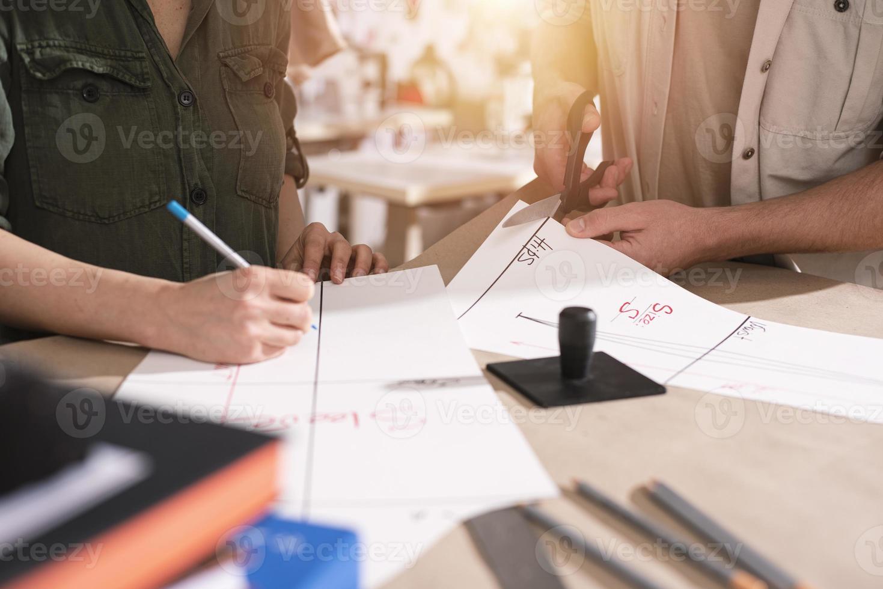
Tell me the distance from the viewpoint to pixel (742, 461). 0.661 m
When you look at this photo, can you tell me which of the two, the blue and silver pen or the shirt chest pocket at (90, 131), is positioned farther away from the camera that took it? the shirt chest pocket
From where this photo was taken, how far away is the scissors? 1.013 m
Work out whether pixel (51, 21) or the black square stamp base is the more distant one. pixel (51, 21)
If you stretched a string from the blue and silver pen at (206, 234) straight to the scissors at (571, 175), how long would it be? 0.379 m
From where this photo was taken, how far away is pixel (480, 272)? 0.930 m
